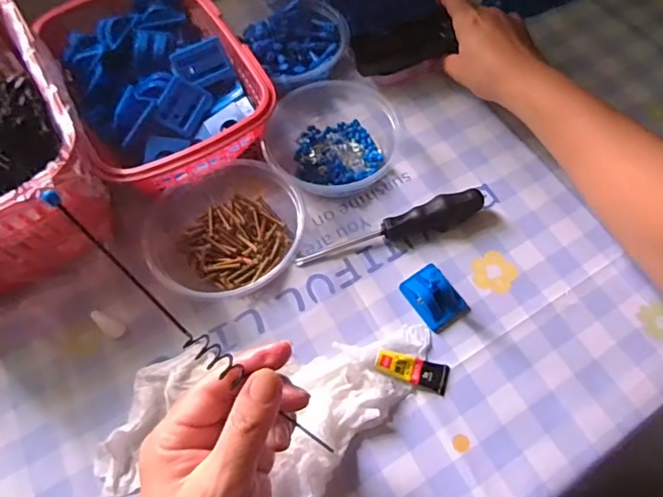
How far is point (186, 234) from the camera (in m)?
0.385
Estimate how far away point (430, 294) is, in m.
0.385
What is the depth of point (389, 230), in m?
0.408
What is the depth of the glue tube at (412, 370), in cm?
36.7
